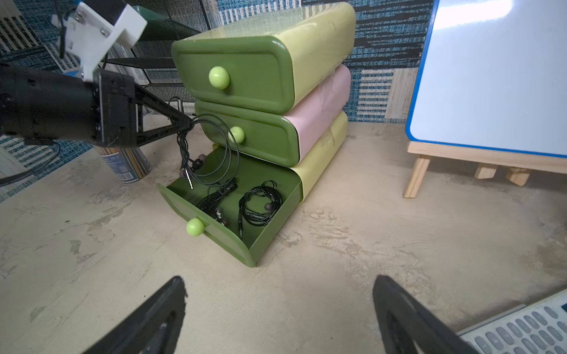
<question>Which way is the round green knob at pixel (x=219, y=79) from the fingertips, left or right, and how far in centimeters? A rough figure will do. Reply in plain English.</question>
<answer>The side-to-side move that centers the gripper on the round green knob at pixel (x=219, y=79) is 8 centimetres to the left.</answer>
<question>Shift needed to aim at the whiteboard at pixel (x=489, y=100), excluding any forward motion in centimeters? A rough figure will do. Reply in plain English.</question>
<answer>To aim the arm at the whiteboard at pixel (x=489, y=100), jog it 25 centimetres to the right and 6 centimetres up.</answer>
<question>Does reaching the bottom drawer at pixel (x=249, y=177) mean moving the hand left or right? Reply in plain English.</question>
<answer>With the gripper as reference, the bottom drawer at pixel (x=249, y=177) sits to the left.</answer>
<question>Gripper vs the round green knob at pixel (x=219, y=79) in the camera picture: move up or move down to point straight at it? Reply in plain English.</question>
<answer>To be aimed dead at the round green knob at pixel (x=219, y=79), I should move in my camera view up.</answer>
